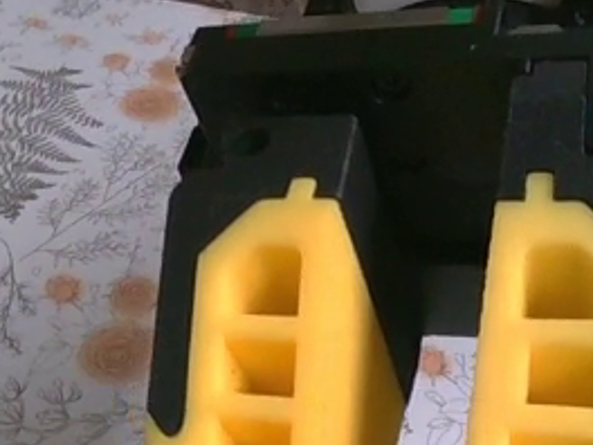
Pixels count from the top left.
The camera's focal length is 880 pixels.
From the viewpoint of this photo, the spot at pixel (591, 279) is 108 millimeters away.
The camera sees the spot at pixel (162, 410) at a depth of 119 millimeters.
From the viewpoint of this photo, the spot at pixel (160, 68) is 646 millimeters away.
